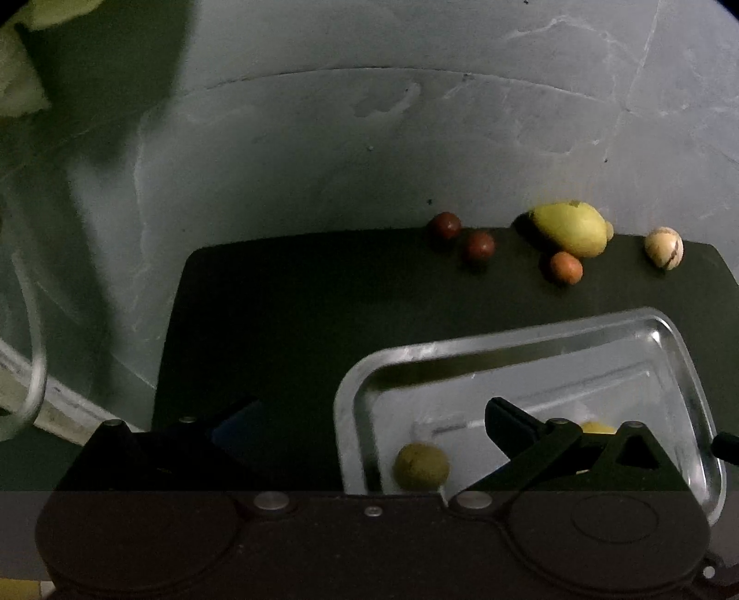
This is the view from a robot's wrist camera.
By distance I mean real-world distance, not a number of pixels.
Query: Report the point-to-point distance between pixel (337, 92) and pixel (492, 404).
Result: They're about 19.7 cm apart.
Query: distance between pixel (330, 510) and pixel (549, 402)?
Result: Roughly 20.0 cm in a straight line.
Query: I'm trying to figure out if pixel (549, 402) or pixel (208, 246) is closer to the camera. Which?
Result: It's pixel (549, 402).
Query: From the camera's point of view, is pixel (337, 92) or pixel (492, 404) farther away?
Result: That's pixel (337, 92).
